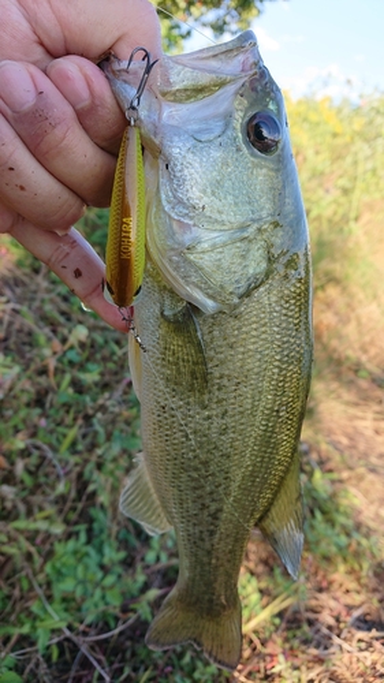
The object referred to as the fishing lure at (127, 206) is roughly 3.3 inches long.
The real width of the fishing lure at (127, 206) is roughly 0.4 inches.
